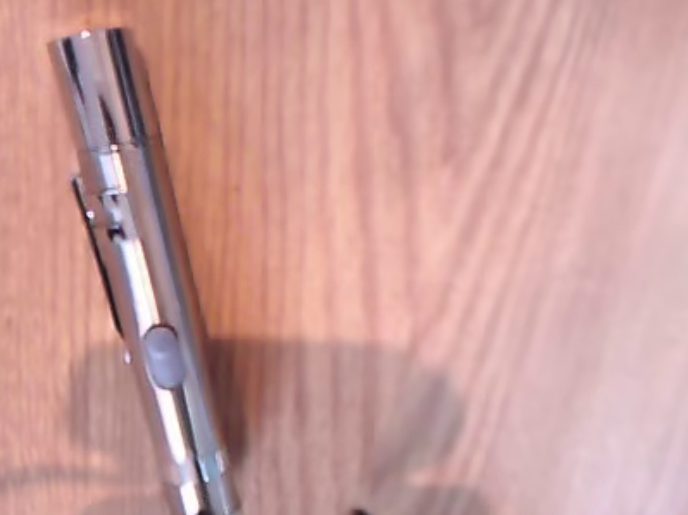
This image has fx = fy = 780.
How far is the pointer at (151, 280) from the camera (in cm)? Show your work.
Actual span ≈ 1.9 cm
Opposite edges: (106, 291), (191, 272)
Span in pixels = √((191 − 106)² + (291 − 272)²) = 87 px
Depth = focal length × actual span / span in pixels = 780 × 1.9 / 87 = 17.0 cm
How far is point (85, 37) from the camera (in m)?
0.148
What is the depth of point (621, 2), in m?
0.186
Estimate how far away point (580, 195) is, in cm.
19.7
